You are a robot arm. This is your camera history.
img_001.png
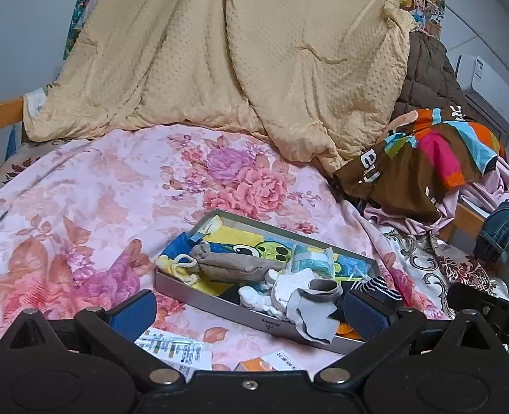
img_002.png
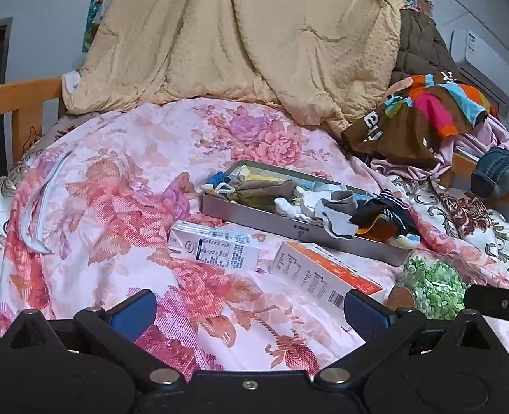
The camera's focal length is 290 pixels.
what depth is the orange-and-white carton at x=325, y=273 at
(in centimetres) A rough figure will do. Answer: 31 centimeters.
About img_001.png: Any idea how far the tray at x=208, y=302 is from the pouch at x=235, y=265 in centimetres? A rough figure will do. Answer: 6 centimeters.
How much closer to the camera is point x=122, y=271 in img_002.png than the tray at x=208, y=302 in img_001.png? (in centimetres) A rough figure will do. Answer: 17 centimeters.
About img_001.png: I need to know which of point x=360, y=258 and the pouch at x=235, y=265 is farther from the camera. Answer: Point x=360, y=258.
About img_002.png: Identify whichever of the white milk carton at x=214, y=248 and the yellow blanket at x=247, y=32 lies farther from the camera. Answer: The yellow blanket.
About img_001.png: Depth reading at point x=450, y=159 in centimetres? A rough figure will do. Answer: 64 centimeters.
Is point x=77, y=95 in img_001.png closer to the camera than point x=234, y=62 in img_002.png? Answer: Yes.
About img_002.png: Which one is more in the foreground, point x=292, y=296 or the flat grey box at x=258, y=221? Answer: Point x=292, y=296.
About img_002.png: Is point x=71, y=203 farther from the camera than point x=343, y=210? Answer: No.
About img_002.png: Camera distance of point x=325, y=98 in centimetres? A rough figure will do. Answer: 93 centimeters.
